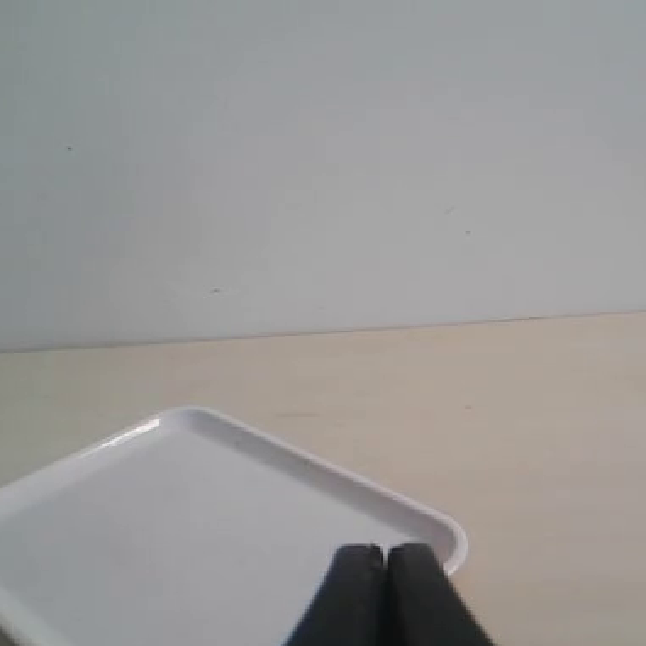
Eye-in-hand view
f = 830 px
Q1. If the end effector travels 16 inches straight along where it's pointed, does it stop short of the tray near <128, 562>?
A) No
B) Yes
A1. A

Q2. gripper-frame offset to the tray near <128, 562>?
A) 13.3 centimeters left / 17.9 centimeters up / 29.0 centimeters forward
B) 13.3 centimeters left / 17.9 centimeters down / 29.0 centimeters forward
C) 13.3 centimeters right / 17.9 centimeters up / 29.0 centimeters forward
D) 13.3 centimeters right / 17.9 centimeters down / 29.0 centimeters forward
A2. B

